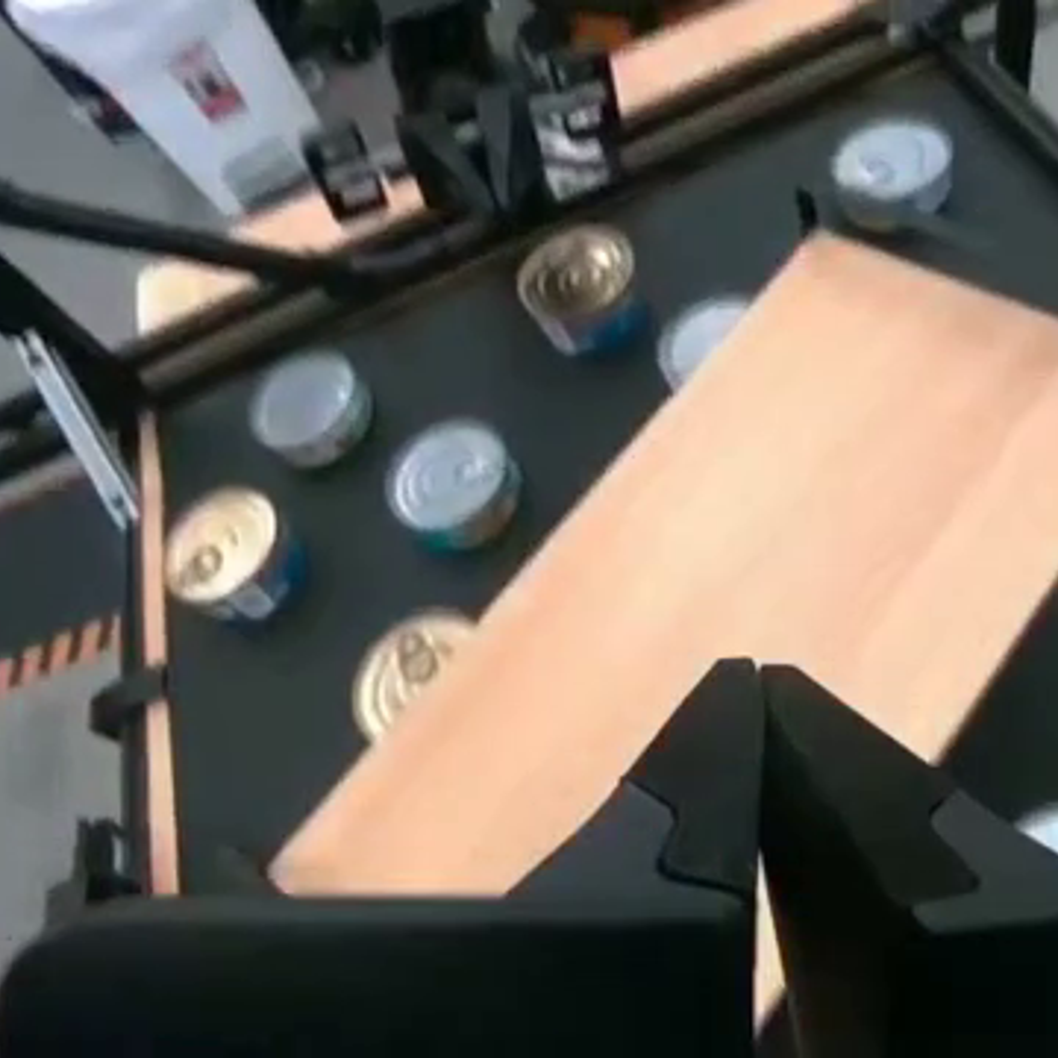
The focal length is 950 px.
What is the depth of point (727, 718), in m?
0.088
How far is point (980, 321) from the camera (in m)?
0.442
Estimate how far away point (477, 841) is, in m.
0.376
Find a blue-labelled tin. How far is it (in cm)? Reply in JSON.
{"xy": [456, 471], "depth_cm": 63.1}
